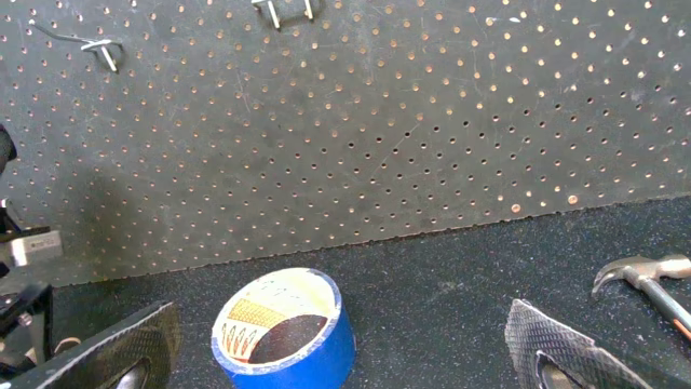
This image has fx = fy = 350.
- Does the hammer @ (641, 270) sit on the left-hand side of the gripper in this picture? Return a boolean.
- False
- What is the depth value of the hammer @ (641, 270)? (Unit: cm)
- 24.8 cm
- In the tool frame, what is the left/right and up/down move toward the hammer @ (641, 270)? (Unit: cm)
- 20.8 cm right / 8.9 cm down
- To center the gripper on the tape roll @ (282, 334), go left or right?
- Left
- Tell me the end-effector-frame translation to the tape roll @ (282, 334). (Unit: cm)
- 5.3 cm left / 16.1 cm down / 12.7 cm forward
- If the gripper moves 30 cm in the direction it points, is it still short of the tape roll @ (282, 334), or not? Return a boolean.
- False
